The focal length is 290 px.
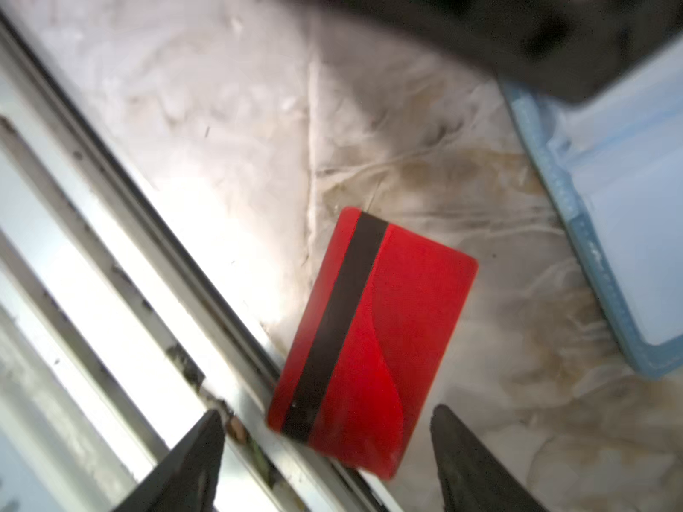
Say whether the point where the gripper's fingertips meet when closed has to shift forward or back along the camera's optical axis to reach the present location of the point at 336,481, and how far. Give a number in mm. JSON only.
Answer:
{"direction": "forward", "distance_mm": 19}

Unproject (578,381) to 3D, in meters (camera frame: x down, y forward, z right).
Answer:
(0.043, 0.111, 0.087)

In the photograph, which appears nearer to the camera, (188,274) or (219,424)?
(219,424)

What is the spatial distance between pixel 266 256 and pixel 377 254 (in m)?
0.04

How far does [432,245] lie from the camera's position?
0.10m

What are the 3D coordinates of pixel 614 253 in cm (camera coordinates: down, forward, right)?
(-0.1, 10.4, 9.5)

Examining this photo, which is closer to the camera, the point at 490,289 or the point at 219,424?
the point at 219,424

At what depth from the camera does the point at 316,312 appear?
0.343 feet

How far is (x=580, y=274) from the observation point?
10.9cm

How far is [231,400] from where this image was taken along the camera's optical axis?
0.366 ft

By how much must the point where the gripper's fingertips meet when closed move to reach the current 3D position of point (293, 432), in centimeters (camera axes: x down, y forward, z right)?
(1.1, 1.1, -1.4)

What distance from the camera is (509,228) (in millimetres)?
108

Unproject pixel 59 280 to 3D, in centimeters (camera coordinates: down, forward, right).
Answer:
(0.9, 10.9, -11.2)

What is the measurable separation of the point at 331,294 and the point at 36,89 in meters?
0.14

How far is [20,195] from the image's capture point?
10.7cm

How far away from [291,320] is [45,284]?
100 millimetres

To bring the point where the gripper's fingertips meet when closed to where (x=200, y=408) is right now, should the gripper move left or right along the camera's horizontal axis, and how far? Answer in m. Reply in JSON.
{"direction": "left", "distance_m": 0.052}

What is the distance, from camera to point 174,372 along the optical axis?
4.36 inches

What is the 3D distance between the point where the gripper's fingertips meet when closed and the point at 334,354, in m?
0.02

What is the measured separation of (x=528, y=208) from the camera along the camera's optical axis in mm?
107

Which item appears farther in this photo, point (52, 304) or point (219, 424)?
point (52, 304)

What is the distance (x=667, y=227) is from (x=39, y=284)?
23.7 centimetres

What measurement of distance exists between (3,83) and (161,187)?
73 millimetres

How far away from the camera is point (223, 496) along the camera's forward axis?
11.2 cm
